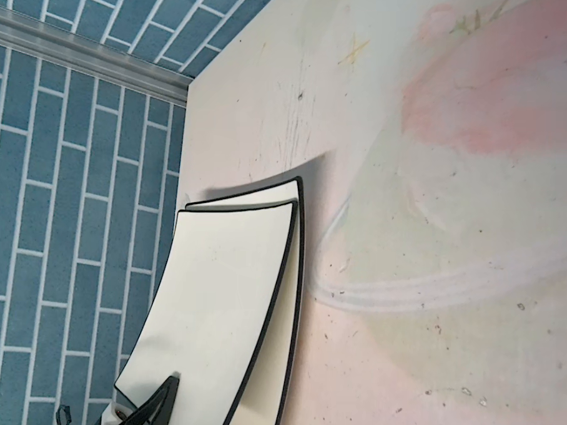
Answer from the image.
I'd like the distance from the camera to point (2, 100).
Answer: 542 millimeters
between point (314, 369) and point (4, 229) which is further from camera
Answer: Point (4, 229)
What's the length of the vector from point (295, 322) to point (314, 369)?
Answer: 37 millimeters
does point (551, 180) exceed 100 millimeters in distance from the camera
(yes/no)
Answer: Yes
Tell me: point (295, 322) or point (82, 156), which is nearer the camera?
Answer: Point (295, 322)
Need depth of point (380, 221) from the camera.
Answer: 312 millimeters
